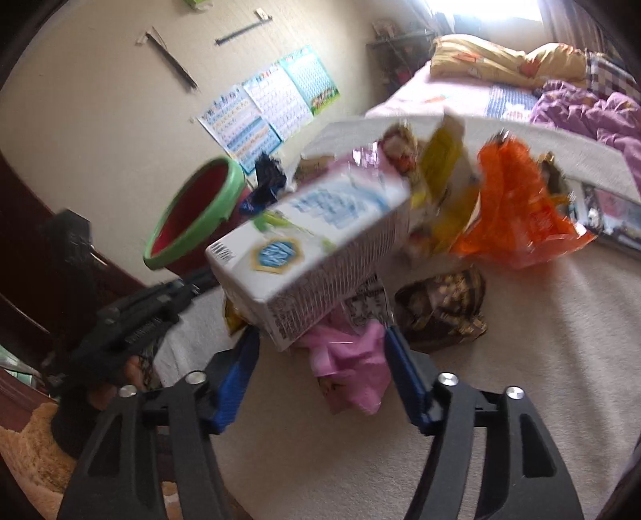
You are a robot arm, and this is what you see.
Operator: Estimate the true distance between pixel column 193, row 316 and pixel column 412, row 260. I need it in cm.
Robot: 27.0 cm.
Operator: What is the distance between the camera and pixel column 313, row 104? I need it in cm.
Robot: 164.3 cm.
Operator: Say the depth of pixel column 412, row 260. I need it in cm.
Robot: 18.8 cm.
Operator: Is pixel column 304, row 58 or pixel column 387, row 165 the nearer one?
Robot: Pixel column 387, row 165.
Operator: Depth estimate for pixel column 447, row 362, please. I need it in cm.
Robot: 13.6 cm.
